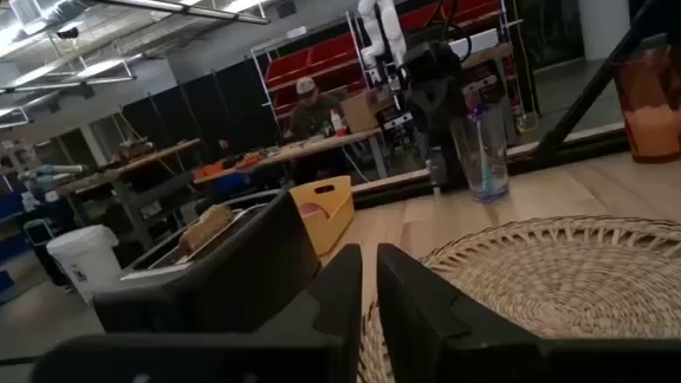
Give the depth of the surface at (149, 123) relative to the camera.
4.74 m

the depth at the surface at (613, 317)?
0.32 m

How much distance separates the camera from the surface at (440, 67)?
0.57 m

what is distance of the surface at (80, 151) to the camera
4.89 m

Depth estimate for the surface at (323, 8), please.
4.70 m

